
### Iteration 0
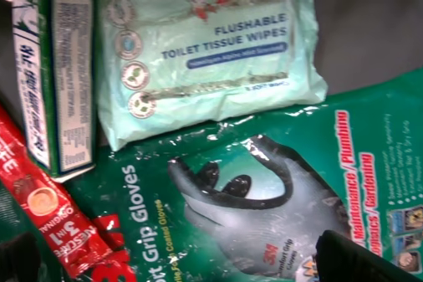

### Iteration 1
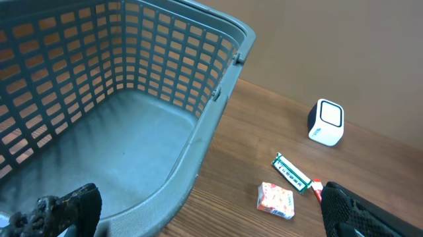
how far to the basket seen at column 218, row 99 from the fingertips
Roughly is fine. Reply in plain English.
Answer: The separation between the fingertips and the basket seen at column 218, row 99 measures 116 millimeters.
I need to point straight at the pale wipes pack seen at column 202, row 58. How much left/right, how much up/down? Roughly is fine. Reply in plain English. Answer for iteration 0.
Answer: The sideways and vertical offset from the gripper's axis to the pale wipes pack seen at column 202, row 58 is 13 millimeters to the right and 54 millimeters up.
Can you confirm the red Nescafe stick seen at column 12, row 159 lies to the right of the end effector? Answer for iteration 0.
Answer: no
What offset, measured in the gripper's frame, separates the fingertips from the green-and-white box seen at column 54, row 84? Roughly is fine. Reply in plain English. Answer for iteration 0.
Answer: The three-part move needed to put the fingertips on the green-and-white box seen at column 54, row 84 is 54 millimeters to the left, 47 millimeters up and 49 millimeters forward.
